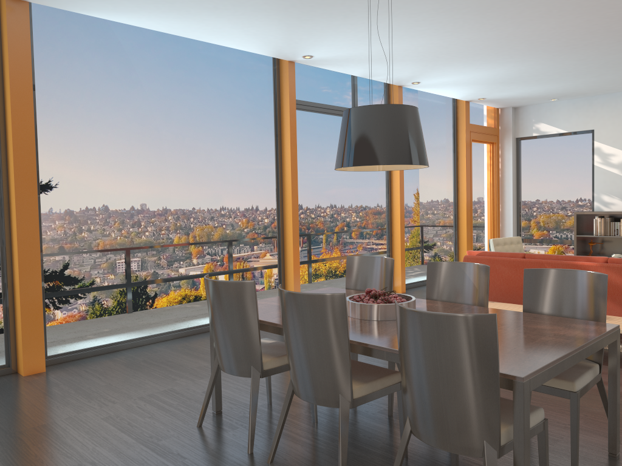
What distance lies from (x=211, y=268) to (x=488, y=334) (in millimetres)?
4404

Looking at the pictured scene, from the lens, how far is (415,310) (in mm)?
2133

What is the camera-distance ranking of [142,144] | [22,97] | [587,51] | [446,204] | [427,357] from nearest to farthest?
[427,357] < [22,97] < [142,144] < [587,51] < [446,204]

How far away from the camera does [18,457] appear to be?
3.04 meters

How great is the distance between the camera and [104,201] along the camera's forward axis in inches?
204

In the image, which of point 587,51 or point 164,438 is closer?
point 164,438

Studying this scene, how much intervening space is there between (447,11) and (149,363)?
4206mm

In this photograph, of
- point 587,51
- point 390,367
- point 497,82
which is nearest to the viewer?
point 390,367

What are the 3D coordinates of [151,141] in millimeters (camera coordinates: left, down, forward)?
(1636, -890, 5527)

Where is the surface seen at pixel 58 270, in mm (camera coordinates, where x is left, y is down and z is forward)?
(2303, 388, 4902)

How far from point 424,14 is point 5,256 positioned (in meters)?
4.31

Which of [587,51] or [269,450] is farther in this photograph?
[587,51]

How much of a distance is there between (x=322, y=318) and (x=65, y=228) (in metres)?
3.33

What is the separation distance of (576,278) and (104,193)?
4131mm

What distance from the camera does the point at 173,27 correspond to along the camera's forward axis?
17.2 ft

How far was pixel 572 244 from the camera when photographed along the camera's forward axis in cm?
970

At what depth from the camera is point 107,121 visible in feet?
17.0

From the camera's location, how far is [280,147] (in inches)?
264

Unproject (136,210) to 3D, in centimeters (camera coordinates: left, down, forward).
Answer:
(176, -18, 542)

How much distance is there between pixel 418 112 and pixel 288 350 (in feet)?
5.09

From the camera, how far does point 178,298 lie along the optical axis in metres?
5.77

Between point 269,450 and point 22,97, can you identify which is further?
point 22,97

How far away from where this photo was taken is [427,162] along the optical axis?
3.14m
